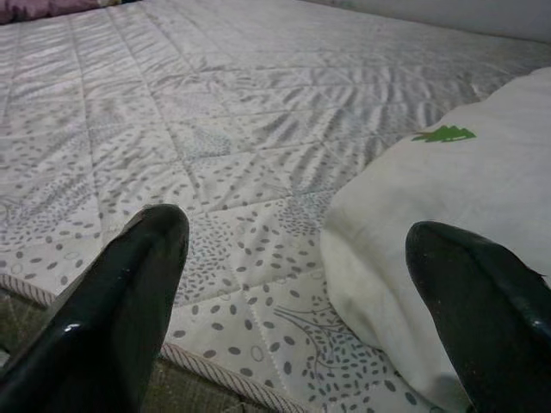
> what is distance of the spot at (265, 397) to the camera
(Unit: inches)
8.9 in
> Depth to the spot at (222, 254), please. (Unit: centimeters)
31.1 cm
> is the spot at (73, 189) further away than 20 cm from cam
yes
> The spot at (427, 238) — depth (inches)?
3.7 in
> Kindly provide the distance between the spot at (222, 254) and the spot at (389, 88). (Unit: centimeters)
53.5 cm
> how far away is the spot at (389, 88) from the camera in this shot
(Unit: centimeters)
68.5 cm
